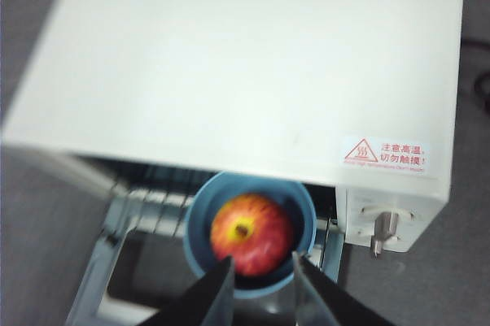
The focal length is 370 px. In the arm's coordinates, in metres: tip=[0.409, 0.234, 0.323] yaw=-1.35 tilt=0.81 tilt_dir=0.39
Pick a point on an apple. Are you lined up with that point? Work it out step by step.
Apple: at (251, 234)
Going straight down, the gripper lands at: (293, 303)
Offset right in the image ≈ -0.039 m
Offset up in the image ≈ 0.063 m
Image right, in the arm's axes = (cos(yaw), sin(yaw)) = (cos(-1.35), sin(-1.35)) = (0.219, -0.976)
Image up, in the arm's axes = (-sin(yaw), cos(yaw)) = (0.976, 0.219)
Move = offset right * image right + offset up * image up = -0.039 * (0.219, -0.976) + 0.063 * (0.976, 0.219) = (0.053, 0.052) m
Target = tip + move = (0.409, 0.234) + (0.053, 0.052) = (0.462, 0.286) m
Length of the move = sqrt(0.053^2 + 0.052^2) = 0.074 m
Lined up (within 0.02 m)? 0.074 >= 0.02, so no
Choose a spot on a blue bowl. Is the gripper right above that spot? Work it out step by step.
Blue bowl: at (199, 232)
Going straight down, the gripper lands at: (293, 303)
Offset right in the image ≈ -0.093 m
Offset up in the image ≈ 0.075 m
Image right, in the arm's axes = (cos(yaw), sin(yaw)) = (cos(-1.35), sin(-1.35)) = (0.219, -0.976)
Image up, in the arm's axes = (-sin(yaw), cos(yaw)) = (0.976, 0.219)
Move = offset right * image right + offset up * image up = -0.093 * (0.219, -0.976) + 0.075 * (0.976, 0.219) = (0.053, 0.107) m
Target = tip + move = (0.409, 0.234) + (0.053, 0.107) = (0.462, 0.341) m
Length of the move = sqrt(0.053^2 + 0.107^2) = 0.119 m
Lined up (within 0.02 m)? 0.119 >= 0.02, so no
